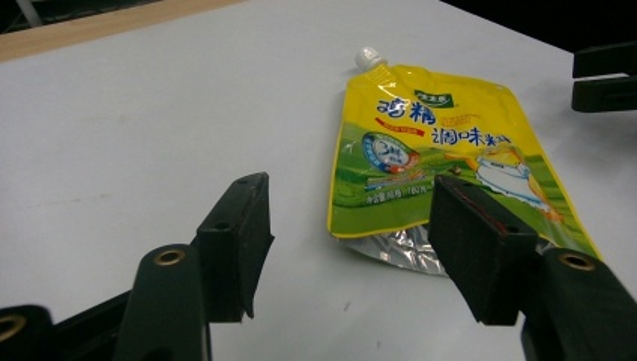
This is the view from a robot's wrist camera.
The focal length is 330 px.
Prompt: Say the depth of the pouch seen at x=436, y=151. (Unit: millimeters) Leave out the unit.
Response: 229

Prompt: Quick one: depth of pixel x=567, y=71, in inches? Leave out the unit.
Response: 13.4

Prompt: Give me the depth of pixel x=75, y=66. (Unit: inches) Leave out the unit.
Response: 10.7

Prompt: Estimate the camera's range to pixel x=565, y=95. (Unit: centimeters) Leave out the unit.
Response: 30.8

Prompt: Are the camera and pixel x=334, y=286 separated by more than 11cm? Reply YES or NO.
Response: YES

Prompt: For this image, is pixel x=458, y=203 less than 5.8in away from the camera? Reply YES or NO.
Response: YES

